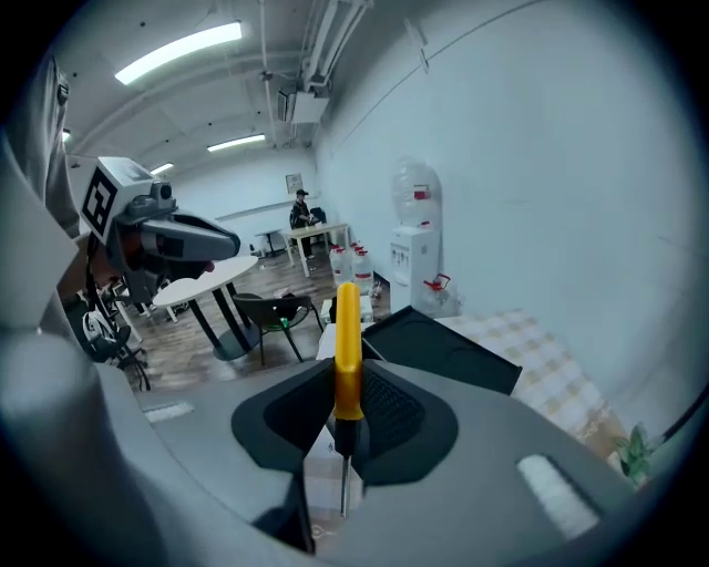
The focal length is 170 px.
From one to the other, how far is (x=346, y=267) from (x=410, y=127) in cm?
165.8

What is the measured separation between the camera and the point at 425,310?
1.179 meters

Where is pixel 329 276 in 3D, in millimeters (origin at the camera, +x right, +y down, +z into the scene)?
(-367, -58, 2614)

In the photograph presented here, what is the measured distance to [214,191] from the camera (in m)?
3.196

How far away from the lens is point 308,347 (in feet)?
4.343

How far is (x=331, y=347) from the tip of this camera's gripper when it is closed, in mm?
280

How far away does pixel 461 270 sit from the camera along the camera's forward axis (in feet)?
3.447

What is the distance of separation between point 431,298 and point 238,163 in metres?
4.972

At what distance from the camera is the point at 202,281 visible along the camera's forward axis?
102.7cm

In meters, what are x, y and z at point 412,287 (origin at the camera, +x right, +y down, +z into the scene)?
(0.448, 0.055, 1.220)

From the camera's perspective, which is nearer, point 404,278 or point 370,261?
point 404,278

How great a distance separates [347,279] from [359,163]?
5.046ft

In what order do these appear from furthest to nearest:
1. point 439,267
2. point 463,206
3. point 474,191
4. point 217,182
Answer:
point 217,182
point 439,267
point 463,206
point 474,191

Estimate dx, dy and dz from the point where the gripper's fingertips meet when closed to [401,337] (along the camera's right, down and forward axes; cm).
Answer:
(9.6, 5.2, 18.6)

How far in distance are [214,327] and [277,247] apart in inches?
123.82

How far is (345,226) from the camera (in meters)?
2.771

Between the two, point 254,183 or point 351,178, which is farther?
point 254,183

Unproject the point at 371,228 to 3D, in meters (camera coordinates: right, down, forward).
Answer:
(0.246, -0.676, 2.146)

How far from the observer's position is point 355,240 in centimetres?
282.6

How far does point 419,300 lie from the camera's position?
1241 millimetres

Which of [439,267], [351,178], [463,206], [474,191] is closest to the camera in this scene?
[474,191]

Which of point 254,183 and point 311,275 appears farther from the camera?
point 254,183

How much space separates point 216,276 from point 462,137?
1.916 metres

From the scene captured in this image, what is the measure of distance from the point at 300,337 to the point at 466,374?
56.78 inches

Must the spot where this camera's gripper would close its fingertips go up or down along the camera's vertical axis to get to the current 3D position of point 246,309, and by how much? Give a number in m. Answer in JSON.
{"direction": "down", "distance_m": 0.123}

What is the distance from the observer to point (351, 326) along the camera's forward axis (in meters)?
0.112

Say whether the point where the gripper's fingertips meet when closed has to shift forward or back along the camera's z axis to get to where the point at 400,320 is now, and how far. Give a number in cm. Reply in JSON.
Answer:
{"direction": "forward", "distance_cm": 22.2}
